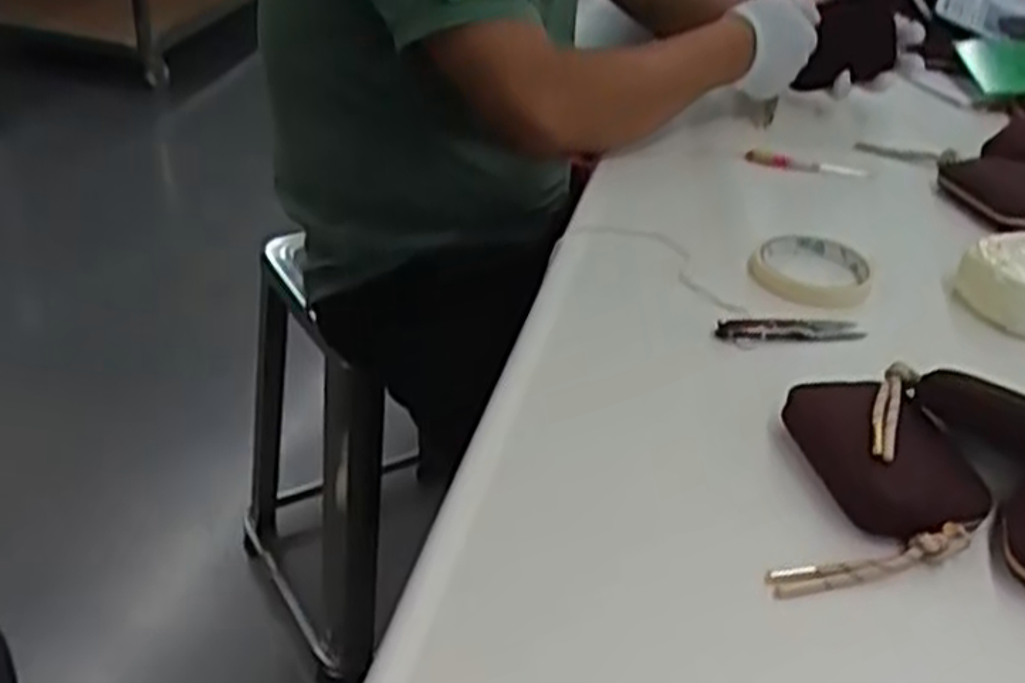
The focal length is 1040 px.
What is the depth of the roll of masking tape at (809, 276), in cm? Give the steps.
Edges: (748, 258), (872, 283)
Physical size ~ 9.5 cm
Size in the image = sqrt((872 - 748)**2 + (283 - 258)**2) = 126 px
Distance = focal length * physical size / size in the image = 1040 * 9.5 / 126 = 78.4 cm
